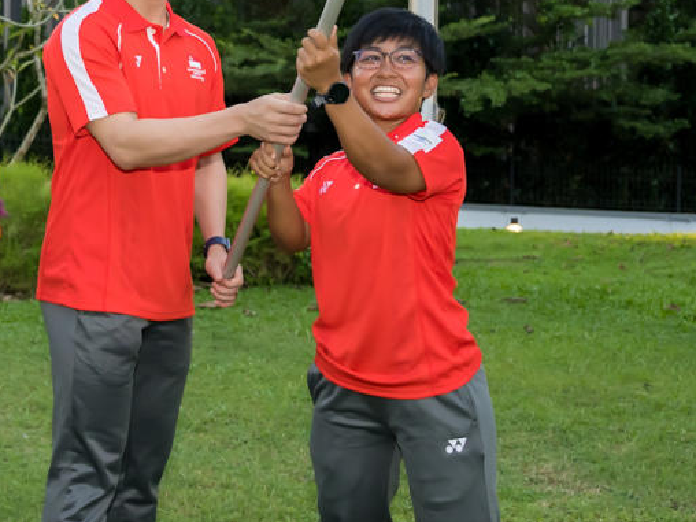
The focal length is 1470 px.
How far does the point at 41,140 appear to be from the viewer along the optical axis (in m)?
22.7

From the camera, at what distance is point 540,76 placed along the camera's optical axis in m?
22.6

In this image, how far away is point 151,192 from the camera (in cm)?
383

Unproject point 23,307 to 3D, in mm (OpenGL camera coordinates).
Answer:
(-2267, -321, -10474)

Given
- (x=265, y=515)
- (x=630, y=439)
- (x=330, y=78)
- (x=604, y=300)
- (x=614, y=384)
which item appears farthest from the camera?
(x=604, y=300)

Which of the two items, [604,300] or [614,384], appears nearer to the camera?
[614,384]

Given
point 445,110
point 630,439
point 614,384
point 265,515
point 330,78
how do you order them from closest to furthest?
point 330,78 → point 265,515 → point 630,439 → point 614,384 → point 445,110

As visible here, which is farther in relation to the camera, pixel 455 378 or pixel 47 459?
pixel 47 459

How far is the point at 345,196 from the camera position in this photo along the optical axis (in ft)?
12.1

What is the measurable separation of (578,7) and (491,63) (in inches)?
69.7

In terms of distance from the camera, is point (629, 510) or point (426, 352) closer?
point (426, 352)

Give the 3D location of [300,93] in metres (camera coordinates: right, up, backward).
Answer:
(-0.11, 0.38, -3.33)

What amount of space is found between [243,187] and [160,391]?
7.91 metres

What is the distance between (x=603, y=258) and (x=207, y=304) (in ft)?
15.5

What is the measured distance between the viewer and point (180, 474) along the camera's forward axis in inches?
243

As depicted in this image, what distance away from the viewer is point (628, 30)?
2381cm

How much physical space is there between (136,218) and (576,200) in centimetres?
1968

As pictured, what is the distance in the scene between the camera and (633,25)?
82.1 feet

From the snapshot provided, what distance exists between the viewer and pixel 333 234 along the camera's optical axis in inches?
146

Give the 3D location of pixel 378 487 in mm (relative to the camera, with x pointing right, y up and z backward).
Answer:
(81, -580, -3829)

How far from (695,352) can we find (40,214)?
4.96 meters

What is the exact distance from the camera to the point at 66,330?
3.81 metres

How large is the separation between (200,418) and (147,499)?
3.04 meters
